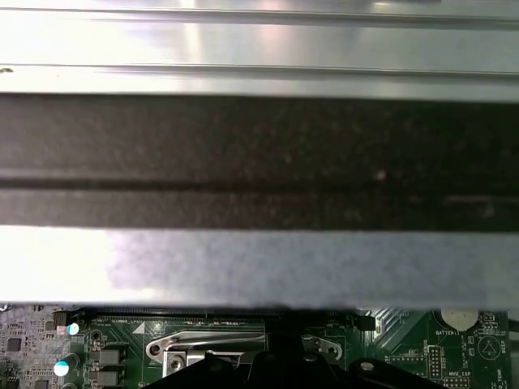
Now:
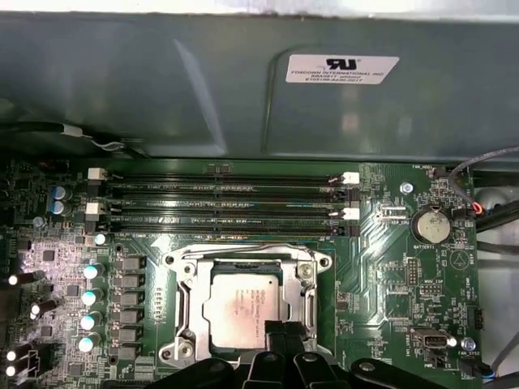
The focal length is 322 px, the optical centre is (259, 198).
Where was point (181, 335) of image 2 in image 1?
out of view
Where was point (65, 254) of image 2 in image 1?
[33, 342]
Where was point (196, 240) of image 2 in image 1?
[186, 326]
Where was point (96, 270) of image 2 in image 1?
[69, 365]
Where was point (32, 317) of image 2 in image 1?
out of view
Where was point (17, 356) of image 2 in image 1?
out of view
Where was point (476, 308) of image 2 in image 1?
out of view
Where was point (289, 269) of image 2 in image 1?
hidden
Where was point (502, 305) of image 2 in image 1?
out of view
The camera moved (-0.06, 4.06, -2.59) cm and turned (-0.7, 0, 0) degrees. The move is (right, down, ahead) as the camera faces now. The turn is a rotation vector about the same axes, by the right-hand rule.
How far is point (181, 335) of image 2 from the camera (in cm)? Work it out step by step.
Match in image 1: out of view, so can't triangulate
Depth ≈ 18.7 cm
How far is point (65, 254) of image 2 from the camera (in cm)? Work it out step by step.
Match in image 1: (33, 342)
Lens distortion: small
Corrected for the turn = (33, 342) rotated by (0.7, 0, 0) degrees = (34, 337)
Disparity in y = 337 − 254 = 83 px
Pixels from centre = 337 − 198 = 139 px
Depth = (focal length × move down − pixels from centre × move ahead) / disparity = (322 × 4.06 − 139 × (-2.59)) / 83 = (1307.32 − (-360.01)) / 83 = 1667.33 / 83 = 20.1 cm
